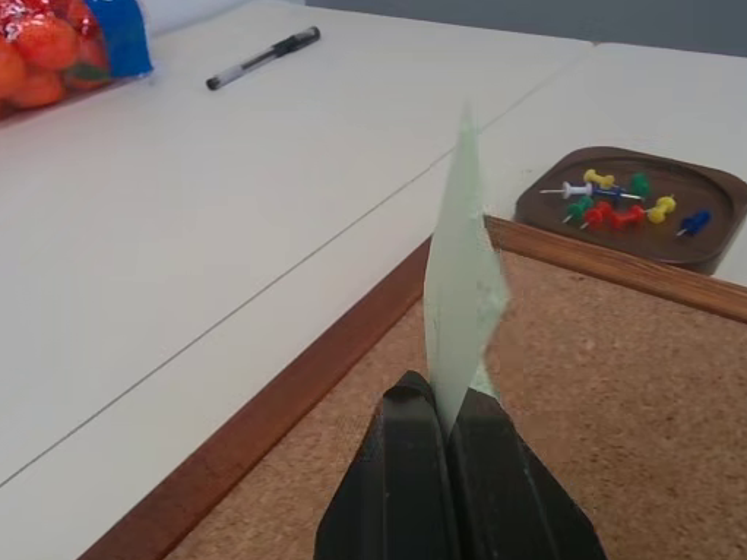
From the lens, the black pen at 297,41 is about 51.4 centimetres away.
